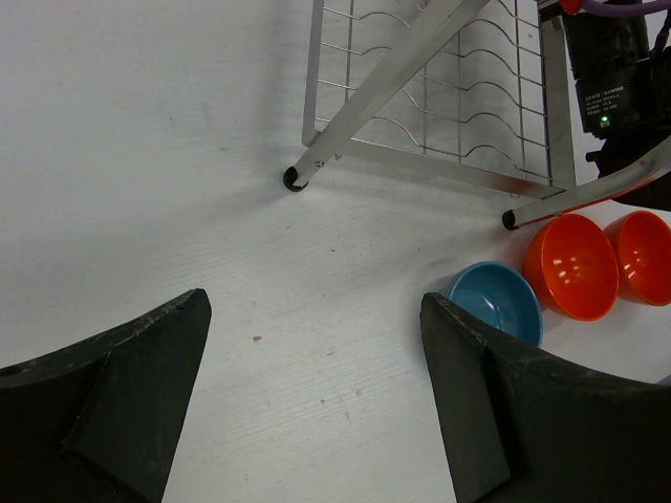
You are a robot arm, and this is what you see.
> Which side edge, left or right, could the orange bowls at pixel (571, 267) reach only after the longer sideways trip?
Left
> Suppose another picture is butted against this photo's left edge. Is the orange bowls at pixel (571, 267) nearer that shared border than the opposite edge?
No
